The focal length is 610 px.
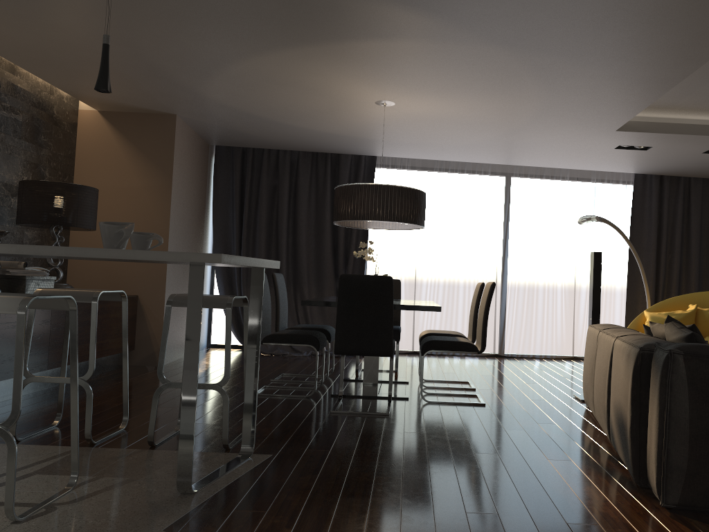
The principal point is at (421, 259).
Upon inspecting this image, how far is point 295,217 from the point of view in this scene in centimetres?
774

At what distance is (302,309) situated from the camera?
769cm

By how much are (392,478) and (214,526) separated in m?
0.90

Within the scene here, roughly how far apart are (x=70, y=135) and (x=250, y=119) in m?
1.73

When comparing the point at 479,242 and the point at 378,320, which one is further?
the point at 479,242

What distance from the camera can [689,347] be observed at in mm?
2619

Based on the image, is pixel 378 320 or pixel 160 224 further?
pixel 160 224

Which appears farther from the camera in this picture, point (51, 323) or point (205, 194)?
point (205, 194)

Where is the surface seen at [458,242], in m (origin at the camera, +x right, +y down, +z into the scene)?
(0.50, -0.23, 8.18)

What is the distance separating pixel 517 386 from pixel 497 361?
6.37 feet

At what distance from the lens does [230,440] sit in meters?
3.39

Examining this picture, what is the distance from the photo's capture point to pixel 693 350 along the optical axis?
8.54 ft

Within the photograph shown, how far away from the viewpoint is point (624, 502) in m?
2.67

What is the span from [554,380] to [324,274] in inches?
125

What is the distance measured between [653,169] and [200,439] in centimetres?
631

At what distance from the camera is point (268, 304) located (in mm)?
5023

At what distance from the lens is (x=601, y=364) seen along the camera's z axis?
3885mm

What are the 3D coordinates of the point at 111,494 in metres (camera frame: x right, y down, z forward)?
(-1.26, 0.95, 2.47)

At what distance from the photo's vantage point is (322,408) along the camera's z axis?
4356 mm

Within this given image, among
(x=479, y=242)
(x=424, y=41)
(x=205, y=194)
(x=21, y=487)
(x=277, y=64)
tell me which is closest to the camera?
(x=21, y=487)

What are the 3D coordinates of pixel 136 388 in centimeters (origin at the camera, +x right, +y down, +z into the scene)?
(-224, 101, 479)

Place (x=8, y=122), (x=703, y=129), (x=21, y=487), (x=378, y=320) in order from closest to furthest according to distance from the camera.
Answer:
(x=21, y=487)
(x=378, y=320)
(x=8, y=122)
(x=703, y=129)

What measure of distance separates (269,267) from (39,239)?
368 centimetres
